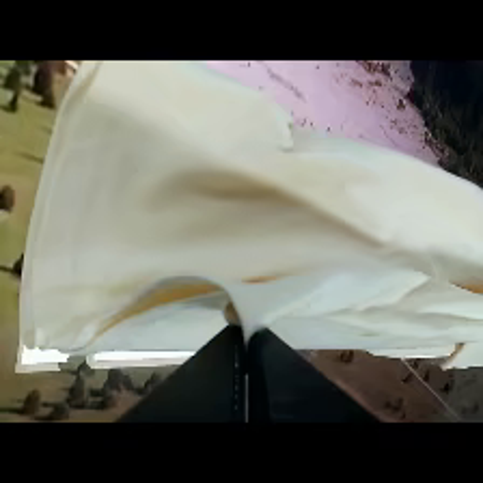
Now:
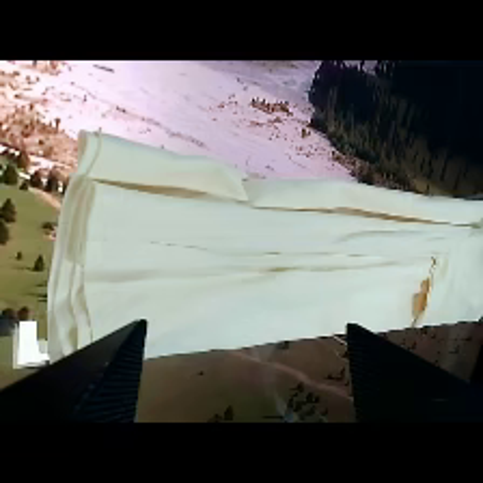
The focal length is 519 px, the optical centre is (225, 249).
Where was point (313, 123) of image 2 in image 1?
[411, 95]
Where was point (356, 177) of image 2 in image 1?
[442, 166]
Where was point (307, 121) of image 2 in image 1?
[405, 91]
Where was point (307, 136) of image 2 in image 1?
[403, 109]
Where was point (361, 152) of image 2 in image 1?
[451, 139]
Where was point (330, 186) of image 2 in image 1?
[421, 168]
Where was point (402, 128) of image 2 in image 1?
out of view
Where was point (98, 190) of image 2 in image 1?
moved
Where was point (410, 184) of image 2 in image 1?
out of view
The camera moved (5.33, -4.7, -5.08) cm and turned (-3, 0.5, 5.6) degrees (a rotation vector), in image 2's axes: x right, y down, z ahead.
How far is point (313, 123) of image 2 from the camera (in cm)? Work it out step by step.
Match in image 1: (411, 95)
Lens distortion: small
Corrected for the turn = (411, 95) rotated by (3, -0.5, -5.6) degrees = (392, 48)
Shift in x = 392 - 313 = 79 px
Pixels from centre = 392 - 225 = 167 px
Depth = (focal length * move right - pixels from centre * move ahead) / shift = (519 * 5.33 - 167 * (-5.08)) / 79 = (2766.27 - (-848.36)) / 79 = 3614.63 / 79 = 45.8 cm
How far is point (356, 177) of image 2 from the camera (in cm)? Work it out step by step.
Match in image 1: (442, 166)
Lens distortion: small
Corrected for the turn = (442, 166) rotated by (3, -0.5, -5.6) degrees = (429, 117)
Shift in x = 429 - 356 = 73 px
Pixels from centre = 429 - 225 = 204 px
Depth = (focal length * move right - pixels from centre * move ahead) / shift = (519 * 5.33 - 204 * (-5.08)) / 73 = (2766.27 - (-1036.32)) / 73 = 3802.59 / 73 = 52.1 cm
